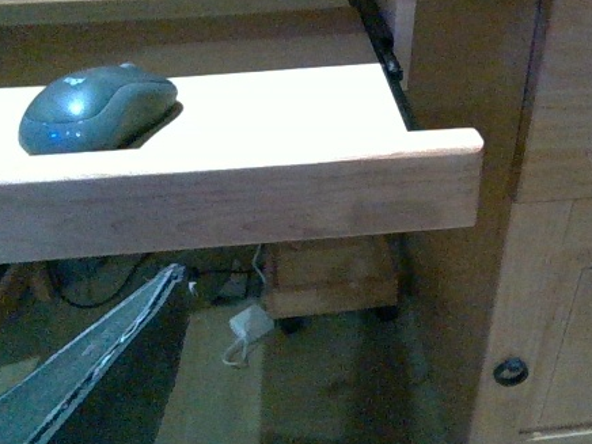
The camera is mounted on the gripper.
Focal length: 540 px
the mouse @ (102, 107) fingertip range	9 in.
